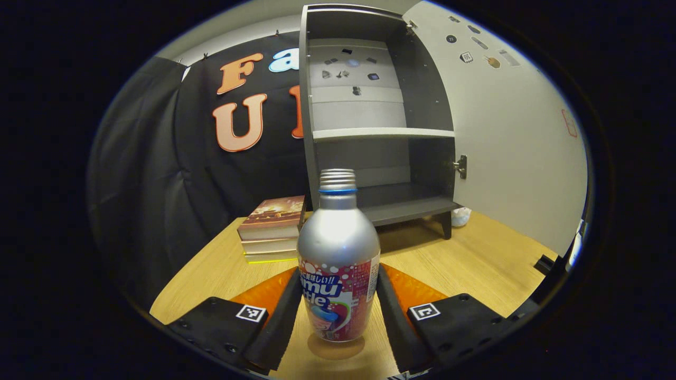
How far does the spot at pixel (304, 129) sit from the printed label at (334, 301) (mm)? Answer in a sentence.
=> Measured point to point, the printed label at (334, 301) and the spot at pixel (304, 129) are 308 mm apart.
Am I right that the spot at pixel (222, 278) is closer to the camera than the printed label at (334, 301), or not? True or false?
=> false
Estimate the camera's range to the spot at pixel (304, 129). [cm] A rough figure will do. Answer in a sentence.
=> From the lens, the spot at pixel (304, 129) is about 30 cm away.
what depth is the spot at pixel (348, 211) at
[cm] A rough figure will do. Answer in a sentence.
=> In camera coordinates, the spot at pixel (348, 211) has a depth of 11 cm.
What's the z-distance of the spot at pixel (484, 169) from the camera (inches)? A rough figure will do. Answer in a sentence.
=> The distance between the lens and the spot at pixel (484, 169) is 10 in.
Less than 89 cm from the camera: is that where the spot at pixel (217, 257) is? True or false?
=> true
